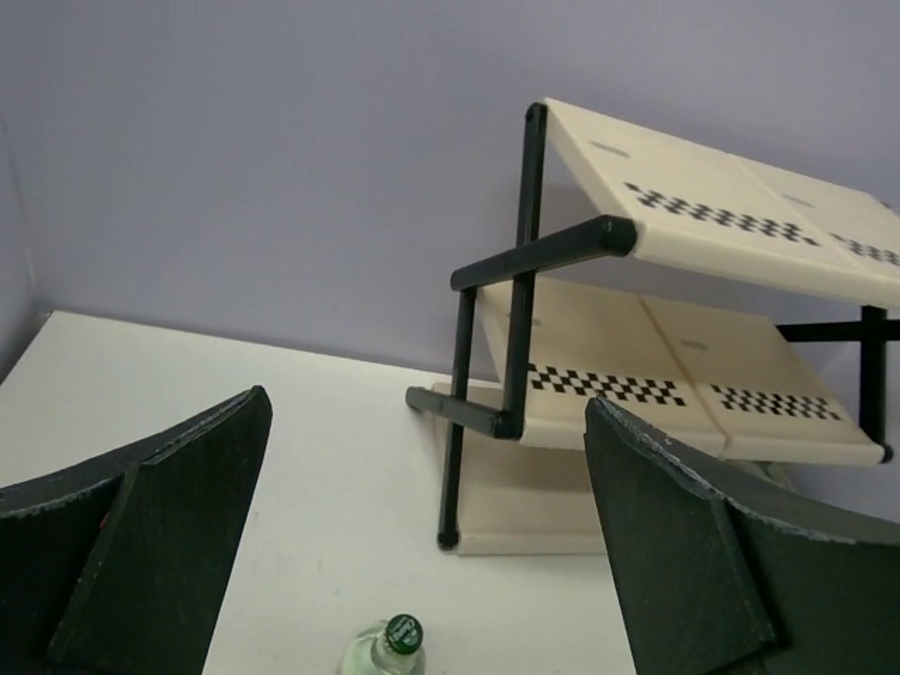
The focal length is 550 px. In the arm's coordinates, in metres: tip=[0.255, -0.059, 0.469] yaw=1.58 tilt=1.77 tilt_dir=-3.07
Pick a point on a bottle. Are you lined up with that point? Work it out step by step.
Bottle: pixel (386, 647)
Where the gripper would land, going straight down: below the image
Offset right in the image ≈ 0.057 m
Offset up in the image ≈ 0.057 m
Image right, in the arm's axes = (cos(yaw), sin(yaw)) = (cos(1.58), sin(1.58)) = (-0.009, 1.000)
Image up, in the arm's axes = (-sin(yaw), cos(yaw)) = (-1.000, -0.009)
Move = offset right × image right + offset up × image up = 0.057 × (-0.009, 1.000) + 0.057 × (-1.000, -0.009) = (-0.058, 0.056) m
Goal = tip + move = (0.255, -0.059) + (-0.058, 0.056) = (0.197, -0.003) m
Distance to move = √((-0.058)² + 0.056²) = 0.081 m
Lined up (within 0.02 m)? 0.081 ≥ 0.02, so no
